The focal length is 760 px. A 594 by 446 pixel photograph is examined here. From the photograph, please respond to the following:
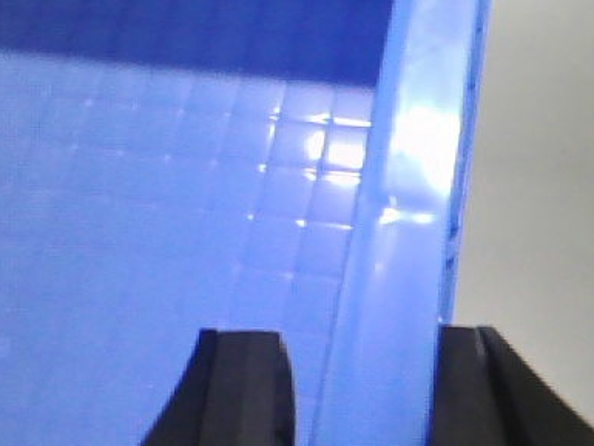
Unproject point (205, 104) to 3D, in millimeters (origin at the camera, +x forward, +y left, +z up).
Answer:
(320, 38, 50)

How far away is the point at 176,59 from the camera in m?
0.336

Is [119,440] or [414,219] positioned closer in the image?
[414,219]

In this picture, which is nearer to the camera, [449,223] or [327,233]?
[449,223]

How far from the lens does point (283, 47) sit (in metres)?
0.330

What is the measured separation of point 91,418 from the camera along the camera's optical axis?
0.277 metres

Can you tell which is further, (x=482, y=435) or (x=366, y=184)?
(x=366, y=184)

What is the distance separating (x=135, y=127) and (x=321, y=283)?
0.104 meters

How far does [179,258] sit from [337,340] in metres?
0.176

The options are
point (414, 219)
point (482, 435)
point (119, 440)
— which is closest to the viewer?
point (482, 435)

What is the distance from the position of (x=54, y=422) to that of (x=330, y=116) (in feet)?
0.507

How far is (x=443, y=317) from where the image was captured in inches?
6.00

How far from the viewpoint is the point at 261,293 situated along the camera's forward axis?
28.7 centimetres

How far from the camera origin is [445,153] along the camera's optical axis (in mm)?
161

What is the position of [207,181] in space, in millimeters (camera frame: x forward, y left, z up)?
(305, 36, 17)

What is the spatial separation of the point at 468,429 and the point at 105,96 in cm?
26.9

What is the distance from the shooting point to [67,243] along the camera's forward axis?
30.3 centimetres

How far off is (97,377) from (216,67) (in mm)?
136

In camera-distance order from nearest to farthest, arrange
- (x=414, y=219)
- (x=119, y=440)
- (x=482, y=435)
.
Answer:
(x=482, y=435) → (x=414, y=219) → (x=119, y=440)

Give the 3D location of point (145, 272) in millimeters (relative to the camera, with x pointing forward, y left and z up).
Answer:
(293, 57, -18)

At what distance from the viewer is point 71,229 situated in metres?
0.305

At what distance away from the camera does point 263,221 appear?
11.78 inches
